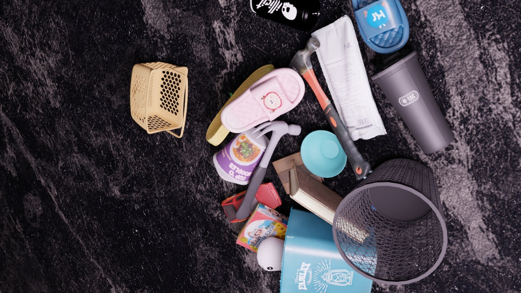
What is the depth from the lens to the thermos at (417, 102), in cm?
91.9
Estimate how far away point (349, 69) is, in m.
0.951
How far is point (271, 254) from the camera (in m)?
1.143
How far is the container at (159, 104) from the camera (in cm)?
119.1
